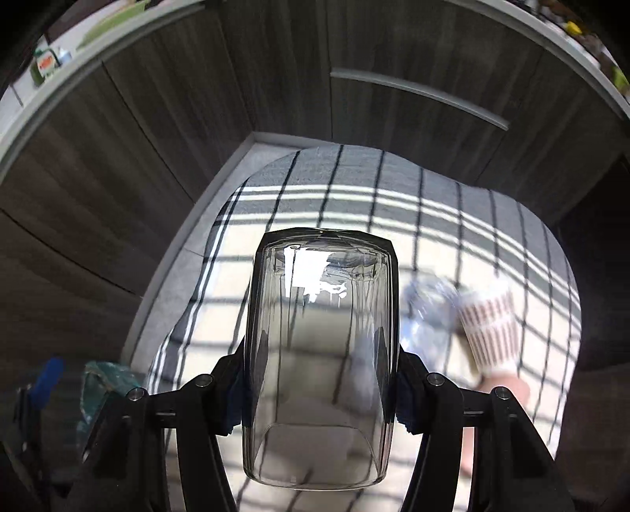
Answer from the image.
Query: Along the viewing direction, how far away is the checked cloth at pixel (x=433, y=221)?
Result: 11 inches
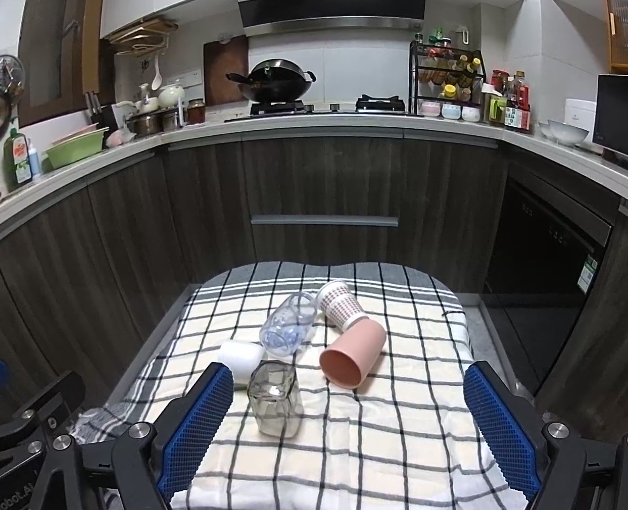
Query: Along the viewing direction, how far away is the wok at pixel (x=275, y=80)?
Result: 45 inches
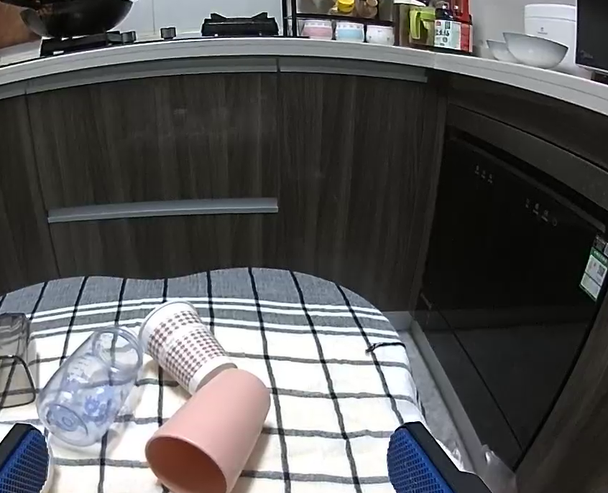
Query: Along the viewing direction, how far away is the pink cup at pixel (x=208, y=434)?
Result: 11 inches
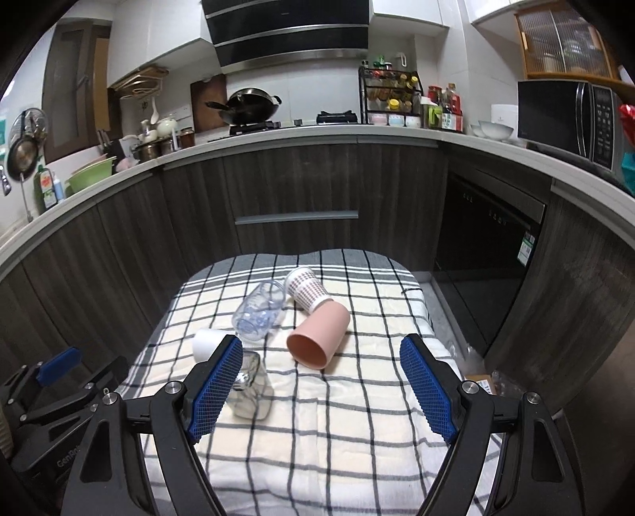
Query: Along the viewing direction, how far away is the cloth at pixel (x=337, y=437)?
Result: 11 inches
